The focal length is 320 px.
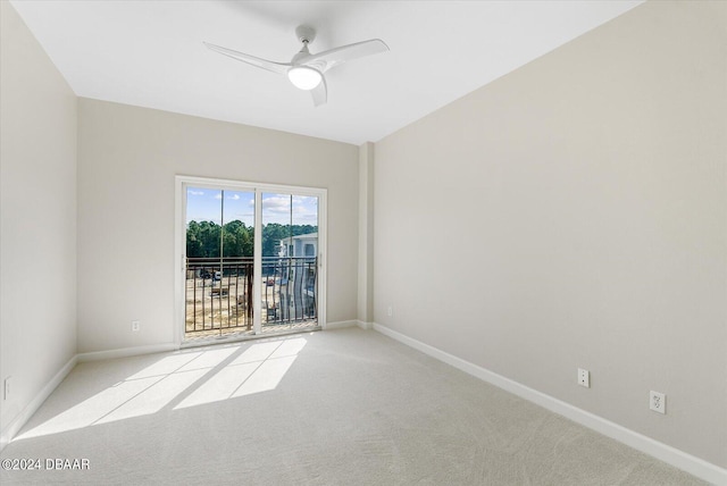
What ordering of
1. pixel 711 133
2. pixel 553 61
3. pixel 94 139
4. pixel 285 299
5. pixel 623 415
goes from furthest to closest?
1. pixel 285 299
2. pixel 94 139
3. pixel 553 61
4. pixel 623 415
5. pixel 711 133

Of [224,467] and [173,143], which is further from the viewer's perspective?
[173,143]

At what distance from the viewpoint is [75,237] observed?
3.20 m

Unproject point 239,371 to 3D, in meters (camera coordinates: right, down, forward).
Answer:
(-1.20, 1.24, 3.06)

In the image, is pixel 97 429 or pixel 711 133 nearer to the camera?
pixel 711 133

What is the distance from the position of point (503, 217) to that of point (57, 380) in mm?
4122

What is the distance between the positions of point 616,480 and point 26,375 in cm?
372

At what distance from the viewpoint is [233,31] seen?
89.6 inches

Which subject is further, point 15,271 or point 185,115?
point 185,115

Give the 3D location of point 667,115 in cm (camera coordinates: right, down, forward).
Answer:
(175, -74, 183)

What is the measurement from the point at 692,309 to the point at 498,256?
127 centimetres

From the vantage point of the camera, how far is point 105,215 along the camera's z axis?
11.0 ft

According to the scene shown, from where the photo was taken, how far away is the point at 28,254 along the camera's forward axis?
223 cm

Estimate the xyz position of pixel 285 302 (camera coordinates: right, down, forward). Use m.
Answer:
(-1.11, 0.85, 4.51)

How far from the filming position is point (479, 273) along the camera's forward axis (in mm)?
3000

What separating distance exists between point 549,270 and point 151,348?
4.07m

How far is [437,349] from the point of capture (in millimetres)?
3469

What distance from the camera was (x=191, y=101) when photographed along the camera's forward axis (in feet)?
11.1

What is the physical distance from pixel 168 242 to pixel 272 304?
1502 mm

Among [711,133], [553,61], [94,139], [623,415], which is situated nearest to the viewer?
[711,133]

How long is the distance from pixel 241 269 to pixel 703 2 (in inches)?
179

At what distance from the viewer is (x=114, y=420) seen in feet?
7.22

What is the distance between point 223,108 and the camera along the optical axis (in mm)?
3539
